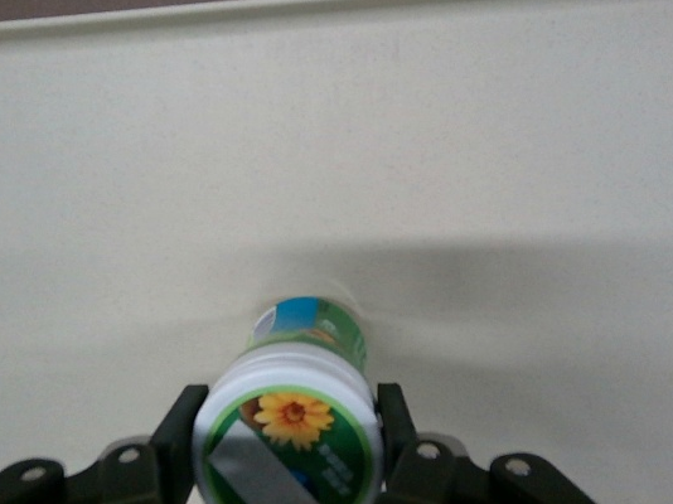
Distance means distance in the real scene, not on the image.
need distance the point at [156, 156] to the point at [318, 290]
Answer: Estimated: 9.1 centimeters.
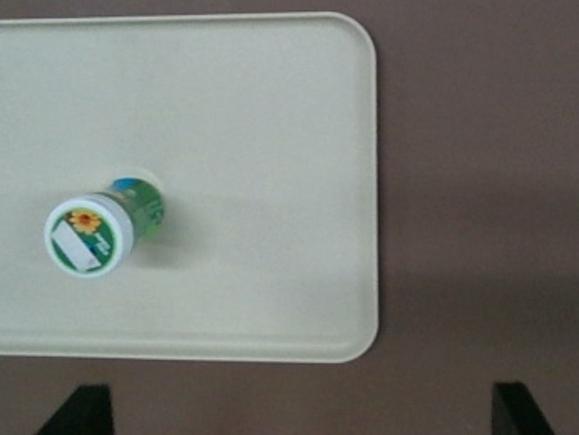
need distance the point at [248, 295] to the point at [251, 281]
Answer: Estimated: 1.2 centimeters.
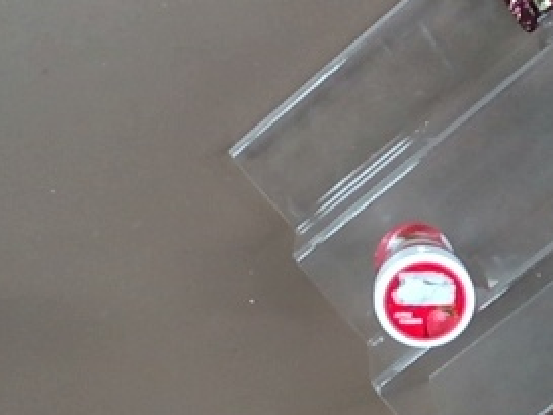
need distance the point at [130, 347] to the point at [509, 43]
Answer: Estimated: 37.5 centimeters.
